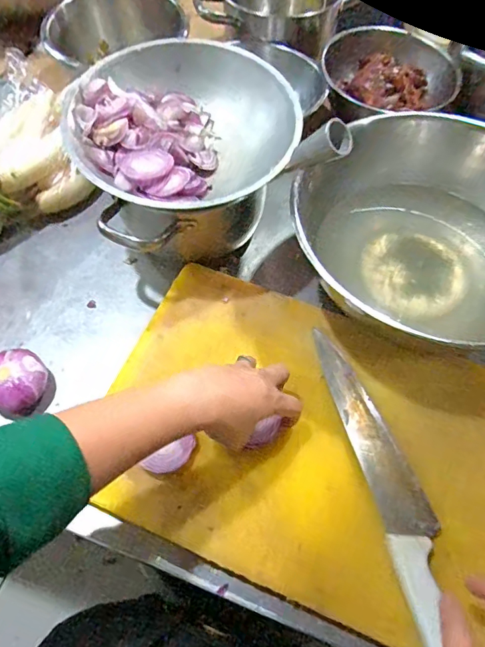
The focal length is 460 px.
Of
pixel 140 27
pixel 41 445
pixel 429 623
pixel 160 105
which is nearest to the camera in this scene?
pixel 41 445

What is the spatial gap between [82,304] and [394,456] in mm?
414

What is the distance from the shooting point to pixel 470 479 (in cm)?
46.7

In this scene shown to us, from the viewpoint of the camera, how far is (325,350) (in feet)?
1.761

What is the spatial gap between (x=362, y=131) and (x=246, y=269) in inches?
8.82

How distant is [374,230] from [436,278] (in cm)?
10.3

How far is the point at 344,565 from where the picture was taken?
41.9 cm

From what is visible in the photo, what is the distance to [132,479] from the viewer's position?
0.450 meters

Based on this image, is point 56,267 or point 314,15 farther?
point 314,15

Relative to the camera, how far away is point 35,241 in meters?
0.647

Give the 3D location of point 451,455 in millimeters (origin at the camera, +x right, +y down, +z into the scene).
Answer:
(218, 138, 482)

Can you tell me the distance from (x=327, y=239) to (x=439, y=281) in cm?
15.2

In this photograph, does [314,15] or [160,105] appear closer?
[160,105]

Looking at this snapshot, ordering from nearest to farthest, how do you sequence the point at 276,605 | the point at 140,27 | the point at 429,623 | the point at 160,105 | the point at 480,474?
the point at 429,623 → the point at 276,605 → the point at 480,474 → the point at 160,105 → the point at 140,27

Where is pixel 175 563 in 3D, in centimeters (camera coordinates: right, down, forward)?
(-6.5, 23.3, 44.8)

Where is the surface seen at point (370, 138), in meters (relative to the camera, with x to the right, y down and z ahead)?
(0.159, -0.229, 0.571)

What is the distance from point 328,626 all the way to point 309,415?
0.190 m

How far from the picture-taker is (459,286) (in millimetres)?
584

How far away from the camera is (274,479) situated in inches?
18.31

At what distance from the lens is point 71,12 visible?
79.3 cm

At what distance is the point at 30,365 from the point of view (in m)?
0.511

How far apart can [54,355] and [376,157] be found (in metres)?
0.467

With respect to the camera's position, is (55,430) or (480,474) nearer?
(55,430)
